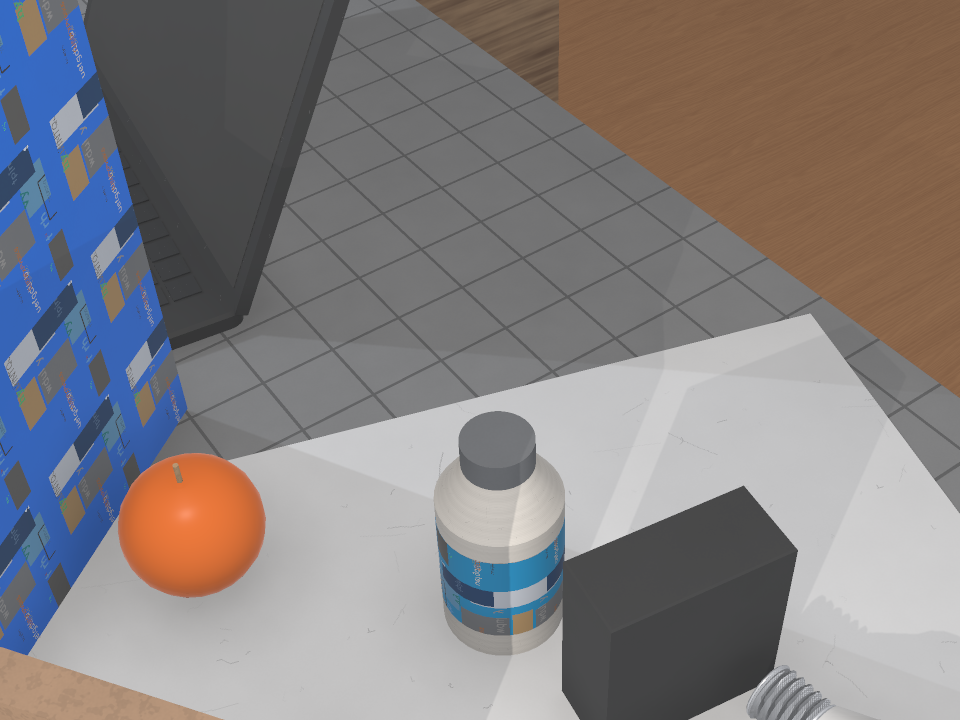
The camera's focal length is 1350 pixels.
[request] How far from the camera would you say the box at column 676, row 613 is?
[reply] approx. 49.3 centimetres
[request] How far from the camera would you say the bottle at column 500, row 537 is?
[reply] approx. 52.7 centimetres
[request] How far from the camera would you say the spot at pixel column 461, row 78 is?
[reply] approx. 90.7 centimetres
[request] How far from the camera would you say the spot at pixel column 718, row 167 is?
[reply] approx. 198.2 centimetres
[request] How far from the camera would you say the spot at pixel column 129, row 454 is?
[reply] approx. 64.2 centimetres
[request] How far from the camera would you say the spot at pixel column 475, row 547 is?
[reply] approx. 53.1 centimetres
